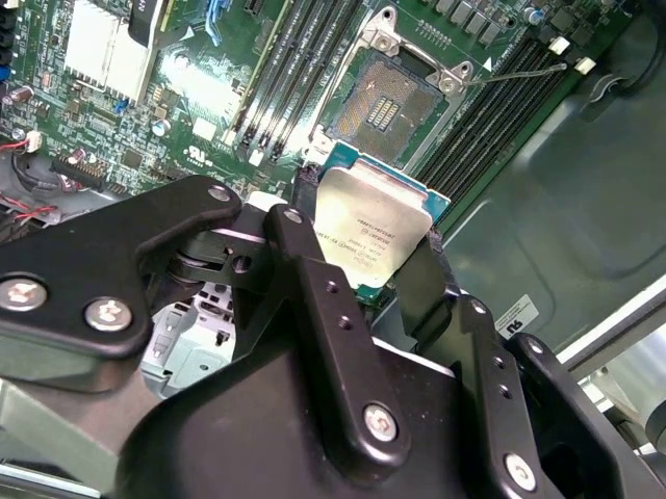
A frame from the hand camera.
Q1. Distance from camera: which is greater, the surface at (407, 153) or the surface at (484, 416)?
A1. the surface at (407, 153)

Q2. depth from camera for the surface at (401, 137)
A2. approximately 26.7 cm

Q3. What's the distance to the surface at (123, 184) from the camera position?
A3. approximately 29.4 cm

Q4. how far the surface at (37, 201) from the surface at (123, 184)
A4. approximately 6.5 cm

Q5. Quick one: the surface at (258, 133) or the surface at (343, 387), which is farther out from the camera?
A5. the surface at (258, 133)

